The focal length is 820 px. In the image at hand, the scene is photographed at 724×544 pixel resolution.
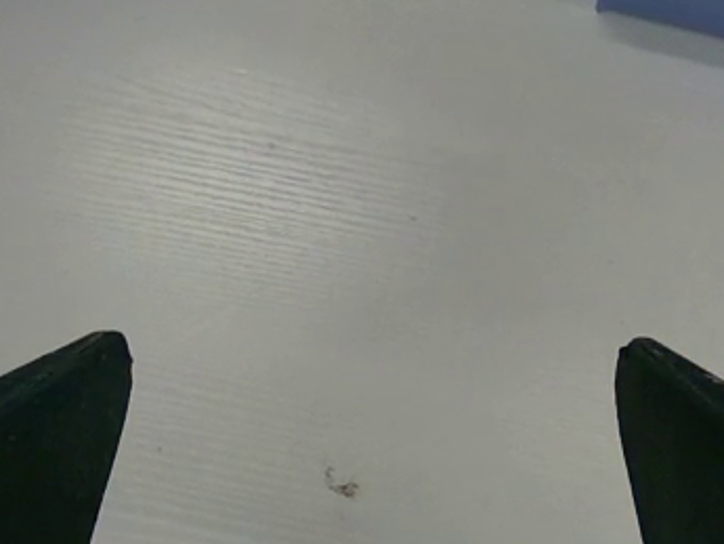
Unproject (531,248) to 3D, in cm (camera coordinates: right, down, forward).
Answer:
(8.4, -1.1, 40.0)

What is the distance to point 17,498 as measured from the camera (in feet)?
0.356

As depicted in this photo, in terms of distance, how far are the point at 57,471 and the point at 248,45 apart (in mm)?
316

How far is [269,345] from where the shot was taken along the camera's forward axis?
37.6cm

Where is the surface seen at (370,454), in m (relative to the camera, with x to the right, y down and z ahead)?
(0.004, 0.082, 0.372)

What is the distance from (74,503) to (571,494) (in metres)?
0.297

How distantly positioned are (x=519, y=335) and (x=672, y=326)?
79 millimetres

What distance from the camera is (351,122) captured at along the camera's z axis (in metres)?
0.402

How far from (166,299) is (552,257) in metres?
0.185

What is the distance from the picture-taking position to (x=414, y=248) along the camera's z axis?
0.393m

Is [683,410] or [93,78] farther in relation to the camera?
[93,78]

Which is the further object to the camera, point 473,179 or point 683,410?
point 473,179

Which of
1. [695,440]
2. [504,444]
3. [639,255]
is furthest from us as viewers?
[639,255]

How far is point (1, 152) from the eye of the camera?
379 mm

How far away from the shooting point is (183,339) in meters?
0.372

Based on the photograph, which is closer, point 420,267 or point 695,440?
point 695,440

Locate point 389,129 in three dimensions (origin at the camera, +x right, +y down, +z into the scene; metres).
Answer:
(0.014, -0.070, 0.403)

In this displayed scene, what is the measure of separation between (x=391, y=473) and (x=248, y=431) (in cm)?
6.7

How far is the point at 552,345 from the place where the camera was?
0.392 metres

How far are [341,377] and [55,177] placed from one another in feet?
0.523

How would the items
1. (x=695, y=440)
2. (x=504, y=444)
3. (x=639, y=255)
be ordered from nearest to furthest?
(x=695, y=440) → (x=504, y=444) → (x=639, y=255)

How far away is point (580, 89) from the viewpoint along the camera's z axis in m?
0.420

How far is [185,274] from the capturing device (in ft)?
1.240
